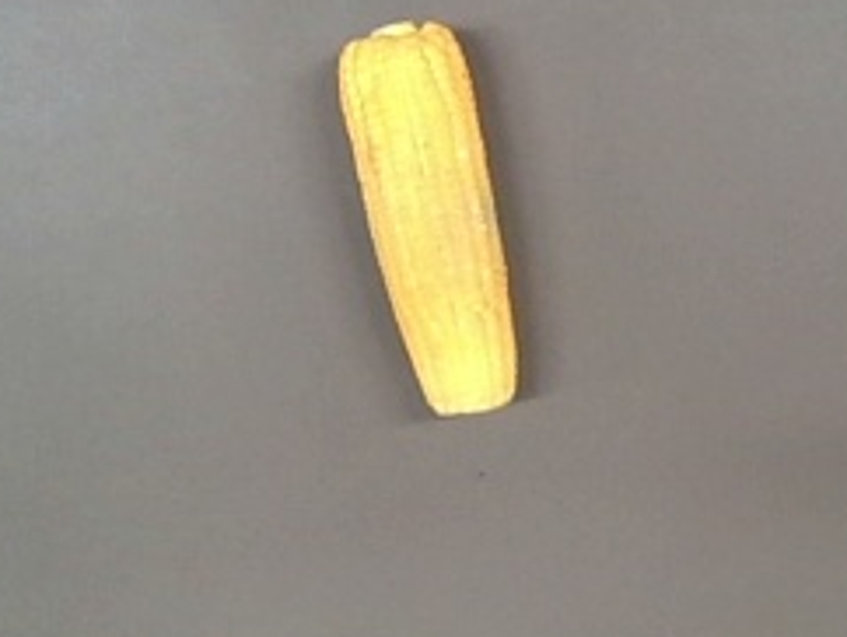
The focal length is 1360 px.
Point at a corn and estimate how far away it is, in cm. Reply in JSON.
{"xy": [404, 82], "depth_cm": 51.3}
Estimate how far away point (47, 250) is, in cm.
56.6
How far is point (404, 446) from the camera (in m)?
0.578
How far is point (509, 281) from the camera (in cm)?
56.5
